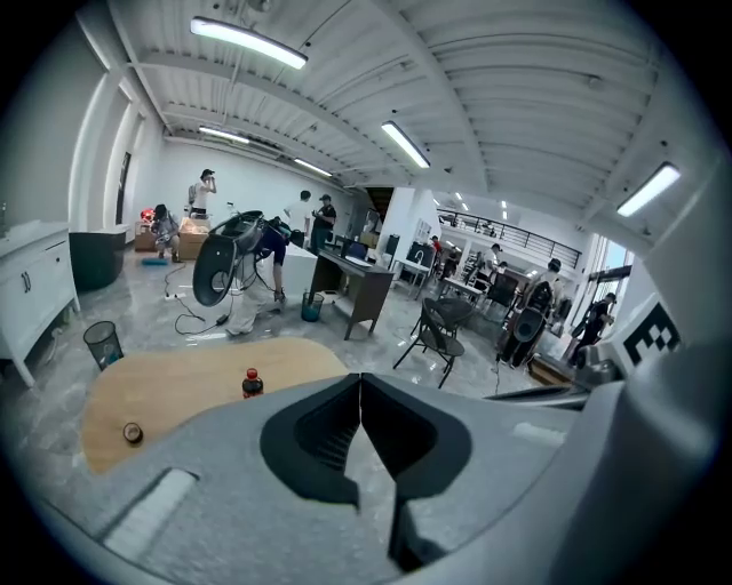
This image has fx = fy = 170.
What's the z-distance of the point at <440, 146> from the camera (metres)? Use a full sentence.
The point at <440, 146> has a depth from the camera of 2.20 meters.
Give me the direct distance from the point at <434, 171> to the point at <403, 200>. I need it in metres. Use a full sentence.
Measured point to point, the point at <434, 171> and the point at <403, 200> are 1.33 meters apart.
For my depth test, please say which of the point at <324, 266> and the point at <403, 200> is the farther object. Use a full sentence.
For the point at <324, 266> versus the point at <403, 200>, the deeper object is the point at <403, 200>.
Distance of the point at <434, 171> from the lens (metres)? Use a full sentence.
In this image, the depth of the point at <434, 171> is roughly 3.12 meters.
